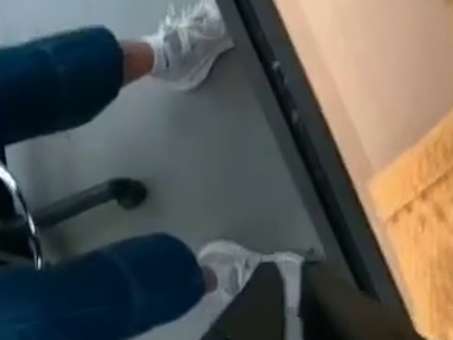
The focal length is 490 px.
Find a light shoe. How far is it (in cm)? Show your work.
Position in the image: (191, 40)
Endpoints: (163, 20), (213, 62)
Apparent span = √((213 - 163)² + (62 - 20)²) = 65 px
Physical span ≈ 11.8 cm
Distance = focal length · physical span / apparent span = 490 · 11.8 / 65 = 89.0 cm
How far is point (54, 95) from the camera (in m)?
0.627
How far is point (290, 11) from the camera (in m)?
0.169
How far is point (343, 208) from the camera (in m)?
0.178
